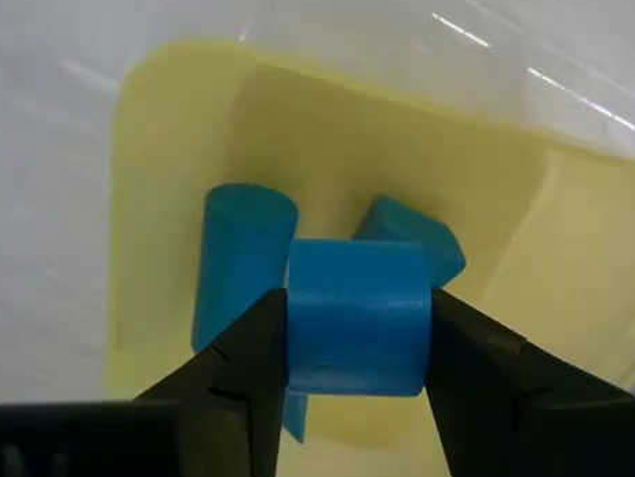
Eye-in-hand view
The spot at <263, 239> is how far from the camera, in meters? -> 0.137
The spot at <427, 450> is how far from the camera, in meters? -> 0.217
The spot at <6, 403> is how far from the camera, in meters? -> 0.229
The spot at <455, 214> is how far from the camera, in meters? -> 0.165
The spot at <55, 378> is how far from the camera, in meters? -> 0.219
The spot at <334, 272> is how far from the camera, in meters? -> 0.095
